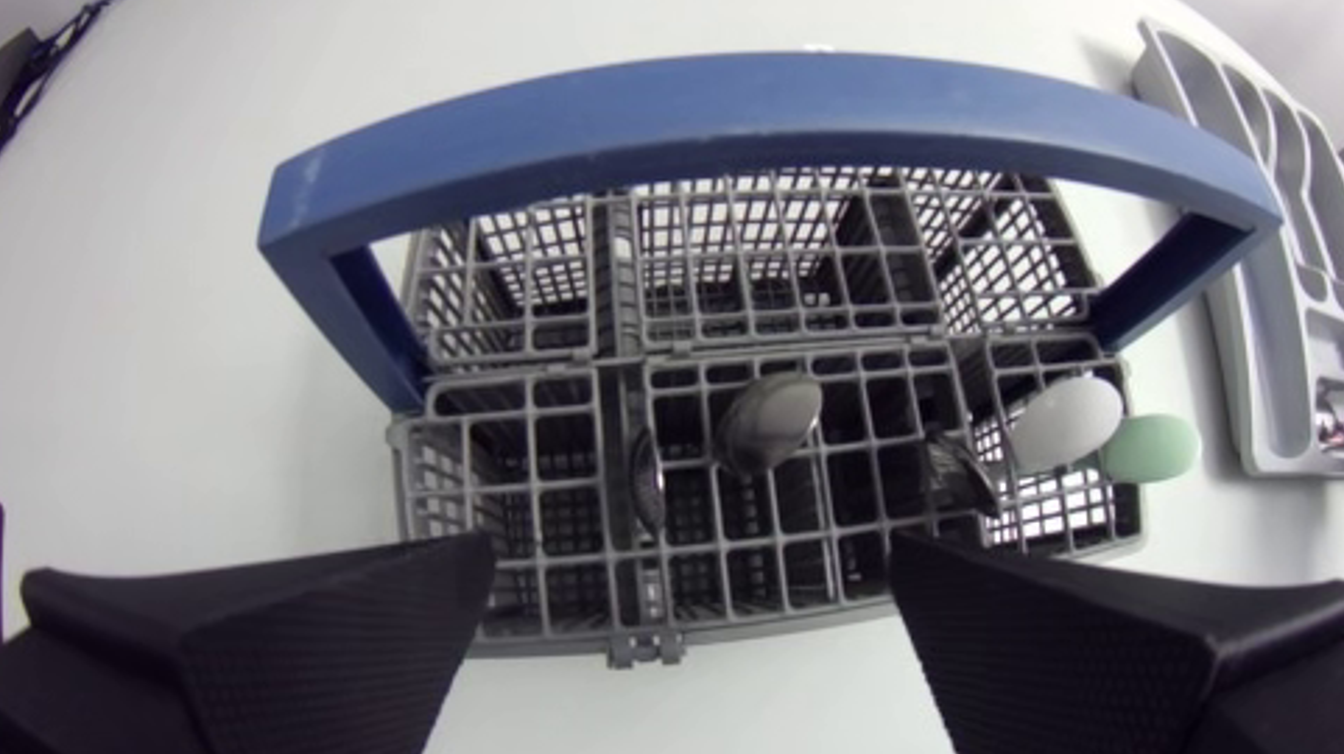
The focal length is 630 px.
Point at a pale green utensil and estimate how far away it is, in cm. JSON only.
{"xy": [1155, 451], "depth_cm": 14.9}
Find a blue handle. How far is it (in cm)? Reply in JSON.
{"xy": [775, 124], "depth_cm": 7.4}
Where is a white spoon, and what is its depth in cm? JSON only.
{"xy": [1063, 423], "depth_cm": 14.4}
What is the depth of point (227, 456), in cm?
26.7
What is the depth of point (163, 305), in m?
0.289
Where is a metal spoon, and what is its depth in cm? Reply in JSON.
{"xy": [775, 414], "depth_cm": 13.9}
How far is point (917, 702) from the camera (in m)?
0.253
